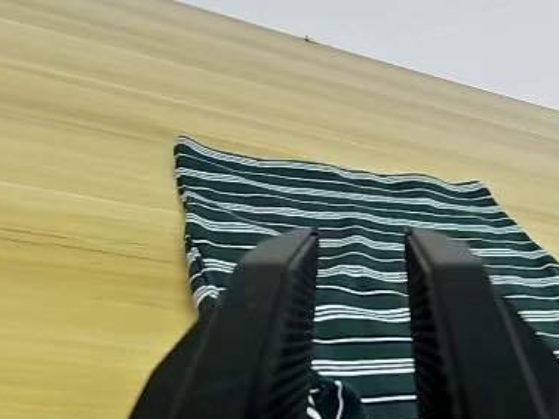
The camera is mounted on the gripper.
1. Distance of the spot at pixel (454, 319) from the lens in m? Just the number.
0.063
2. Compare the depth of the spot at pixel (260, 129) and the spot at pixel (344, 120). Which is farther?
spot at pixel (344, 120)
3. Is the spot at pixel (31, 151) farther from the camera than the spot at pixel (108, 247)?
Yes.
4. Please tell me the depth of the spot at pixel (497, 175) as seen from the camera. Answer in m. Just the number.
0.478
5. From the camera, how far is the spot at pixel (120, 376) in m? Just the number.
0.198
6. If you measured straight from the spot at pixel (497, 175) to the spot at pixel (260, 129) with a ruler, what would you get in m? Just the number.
0.272
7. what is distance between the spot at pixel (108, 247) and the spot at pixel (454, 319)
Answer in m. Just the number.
0.223
